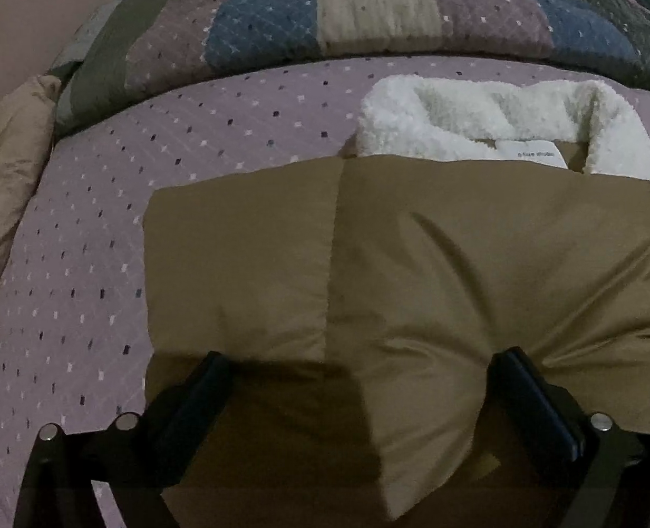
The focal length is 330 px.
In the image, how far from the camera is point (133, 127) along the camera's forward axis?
0.373 m

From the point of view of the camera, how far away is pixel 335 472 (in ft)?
0.289

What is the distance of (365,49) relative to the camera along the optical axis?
1.131 feet

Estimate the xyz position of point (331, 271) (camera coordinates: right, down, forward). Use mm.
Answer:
(2, 3, 118)

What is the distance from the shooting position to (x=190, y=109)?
1.179 feet

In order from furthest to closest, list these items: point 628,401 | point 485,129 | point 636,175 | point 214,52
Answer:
point 214,52
point 485,129
point 636,175
point 628,401

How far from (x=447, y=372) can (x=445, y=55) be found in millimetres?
404

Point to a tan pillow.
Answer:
(3, 202)

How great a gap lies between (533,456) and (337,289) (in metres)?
0.085

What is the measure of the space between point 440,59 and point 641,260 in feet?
1.172

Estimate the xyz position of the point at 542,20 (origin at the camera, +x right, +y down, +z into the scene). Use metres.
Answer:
(0.275, -0.329, 0.267)

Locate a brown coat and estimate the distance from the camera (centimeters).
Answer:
[467, 265], 10.6 centimeters

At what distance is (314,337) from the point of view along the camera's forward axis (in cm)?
11.0

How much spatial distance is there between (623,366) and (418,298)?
0.277 ft

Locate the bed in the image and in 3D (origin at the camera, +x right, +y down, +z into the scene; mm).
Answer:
[98,254], at (-233, -9, 276)

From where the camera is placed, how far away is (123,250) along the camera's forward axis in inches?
10.63

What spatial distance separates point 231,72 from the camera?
380mm

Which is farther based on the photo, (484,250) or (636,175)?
(636,175)

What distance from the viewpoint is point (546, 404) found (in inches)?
2.67

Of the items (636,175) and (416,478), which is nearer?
(416,478)
